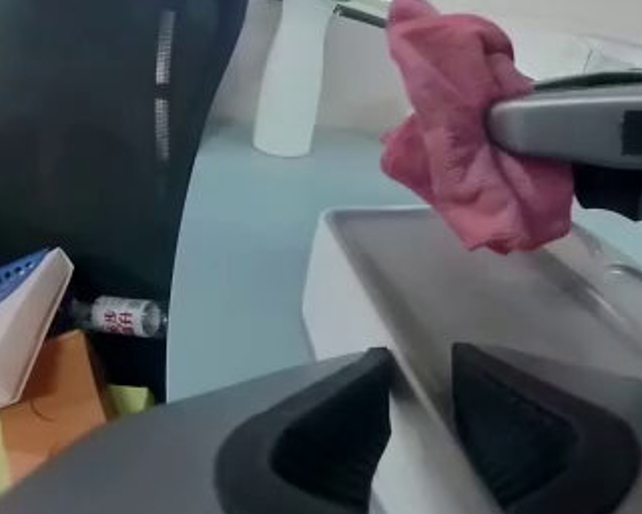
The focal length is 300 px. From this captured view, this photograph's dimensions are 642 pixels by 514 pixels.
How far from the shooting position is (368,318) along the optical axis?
12.7 centimetres

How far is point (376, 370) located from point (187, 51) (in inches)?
17.36

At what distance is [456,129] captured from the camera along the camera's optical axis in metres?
0.113

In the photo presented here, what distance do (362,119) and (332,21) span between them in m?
0.221

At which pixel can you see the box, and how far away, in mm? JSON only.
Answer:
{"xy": [532, 298], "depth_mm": 132}

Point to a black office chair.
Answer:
[93,117]

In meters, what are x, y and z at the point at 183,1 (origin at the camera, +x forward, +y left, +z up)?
(0.319, 0.208, 0.318)

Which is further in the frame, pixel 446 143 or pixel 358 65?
pixel 358 65

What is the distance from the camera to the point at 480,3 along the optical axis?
3038 millimetres

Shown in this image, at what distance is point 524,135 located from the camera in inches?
3.91

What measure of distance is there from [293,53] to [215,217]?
252mm

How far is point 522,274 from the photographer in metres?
0.143

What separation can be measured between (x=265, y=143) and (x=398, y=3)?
1.145 feet

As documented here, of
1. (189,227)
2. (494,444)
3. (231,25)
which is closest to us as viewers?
(494,444)

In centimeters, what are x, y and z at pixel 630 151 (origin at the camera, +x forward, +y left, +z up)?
(7.2, -11.9, 3.7)

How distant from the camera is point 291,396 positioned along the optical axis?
0.271 ft

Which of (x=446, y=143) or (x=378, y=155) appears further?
(x=378, y=155)

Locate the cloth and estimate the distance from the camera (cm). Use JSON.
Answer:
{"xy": [460, 147], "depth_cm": 11.6}

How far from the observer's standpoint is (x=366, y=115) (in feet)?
2.037

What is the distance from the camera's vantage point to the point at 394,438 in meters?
0.117
